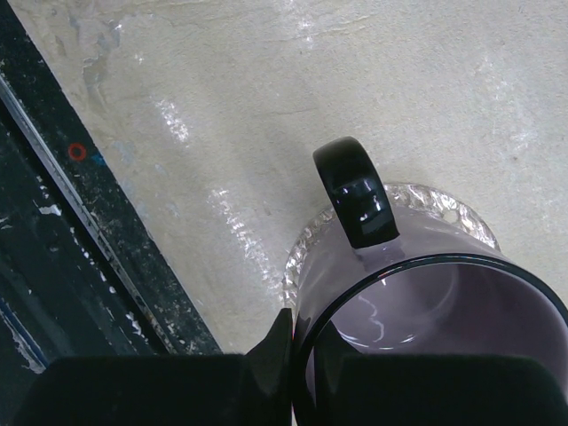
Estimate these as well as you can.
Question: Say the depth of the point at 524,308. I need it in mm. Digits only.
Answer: 119

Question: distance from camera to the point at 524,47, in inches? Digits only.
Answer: 6.6

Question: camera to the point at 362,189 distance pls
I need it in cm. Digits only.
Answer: 10.6

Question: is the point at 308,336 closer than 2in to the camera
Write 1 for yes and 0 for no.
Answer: 0

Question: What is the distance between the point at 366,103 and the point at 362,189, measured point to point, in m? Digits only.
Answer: 0.091

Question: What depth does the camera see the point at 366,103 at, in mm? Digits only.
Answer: 182

